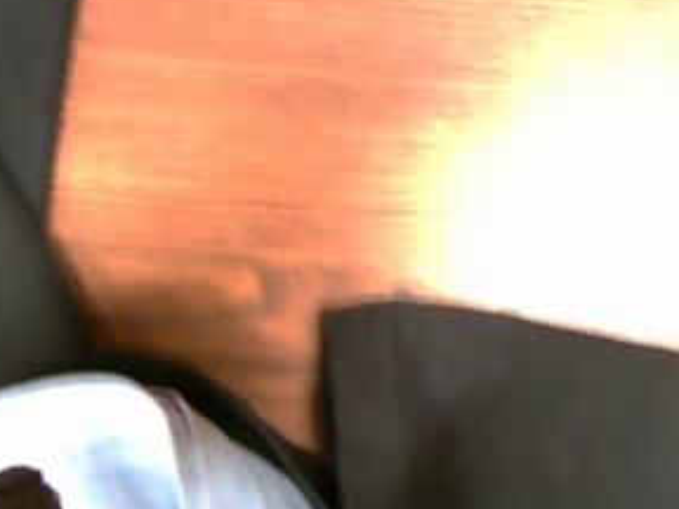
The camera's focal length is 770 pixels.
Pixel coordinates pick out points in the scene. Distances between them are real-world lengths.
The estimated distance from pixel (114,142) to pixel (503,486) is 141 millimeters.
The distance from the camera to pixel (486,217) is 205 millimeters.
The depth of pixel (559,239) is 203 millimeters.
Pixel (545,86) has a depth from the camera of 204 millimeters.
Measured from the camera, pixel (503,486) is 202 millimeters away.
